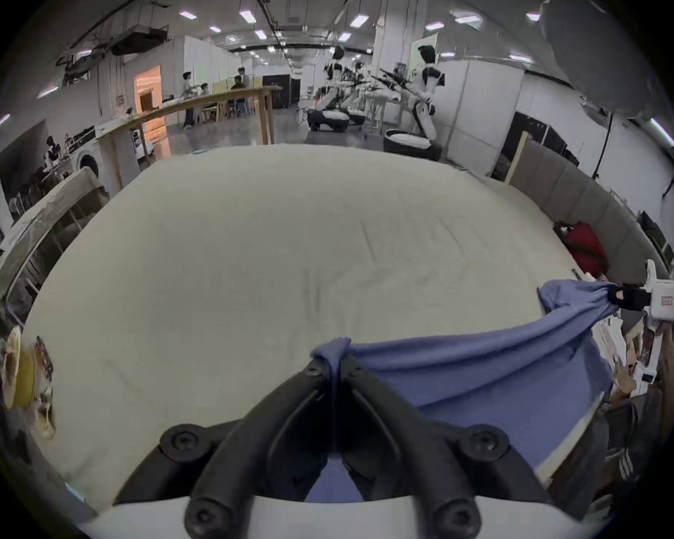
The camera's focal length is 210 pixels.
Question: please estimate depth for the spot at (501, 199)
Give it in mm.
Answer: 681

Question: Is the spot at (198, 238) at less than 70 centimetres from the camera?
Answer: Yes.

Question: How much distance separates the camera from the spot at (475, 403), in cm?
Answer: 15.3

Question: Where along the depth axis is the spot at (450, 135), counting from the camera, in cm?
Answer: 254.1

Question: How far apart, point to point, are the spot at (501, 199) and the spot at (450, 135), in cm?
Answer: 283.2

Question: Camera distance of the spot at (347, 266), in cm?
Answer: 30.8

